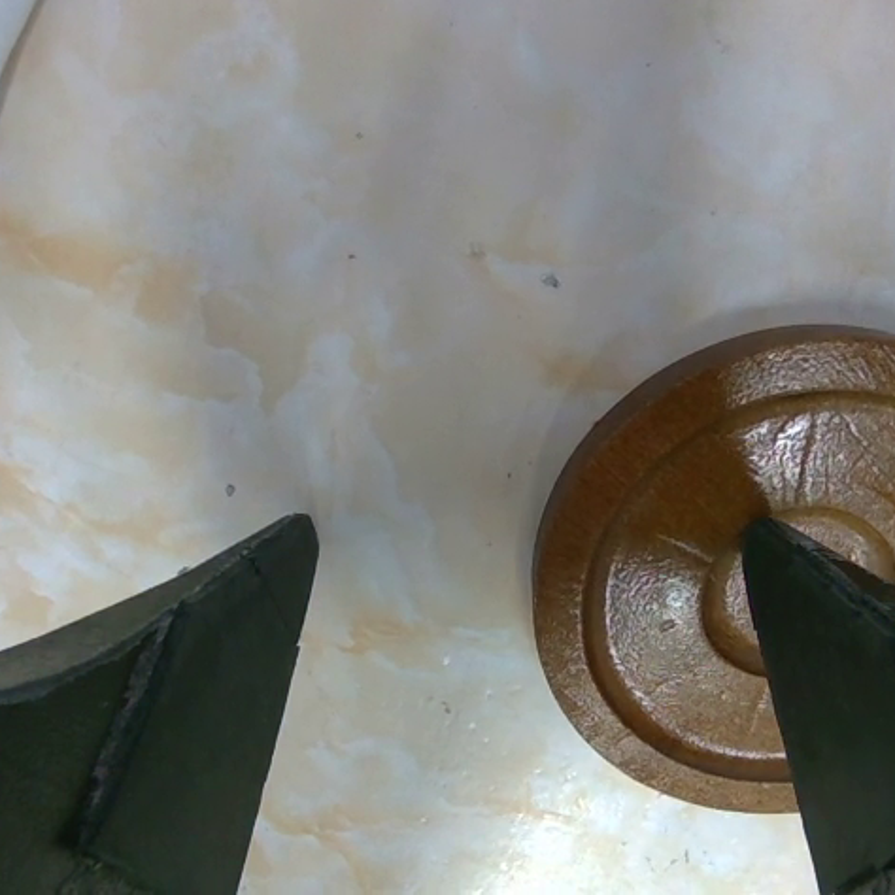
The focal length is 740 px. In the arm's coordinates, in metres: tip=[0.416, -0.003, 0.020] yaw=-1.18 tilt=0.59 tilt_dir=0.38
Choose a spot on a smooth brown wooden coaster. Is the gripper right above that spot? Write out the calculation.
Smooth brown wooden coaster: pixel (861, 437)
Spot straight below the gripper: (529, 537)
Gap right in the picture ≈ 0.063 m
Gap up in the picture ≈ 0.022 m
Picture right, in the arm's axes = (cos(yaw), sin(yaw)) = (cos(-1.18), sin(-1.18)) = (0.381, -0.925)
Picture up, in the arm's axes = (-sin(yaw), cos(yaw)) = (0.925, 0.381)
Move = gap right × picture right + gap up × picture up = 0.063 × (0.381, -0.925) + 0.022 × (0.925, 0.381) = (0.044, -0.050) m
Target = tip + move = (0.416, -0.003) + (0.044, -0.050) = (0.460, -0.053) m
Distance to move = √(0.044² + (-0.050)²) = 0.067 m
Lined up (within 0.02 m)? 0.067 ≥ 0.02, so no
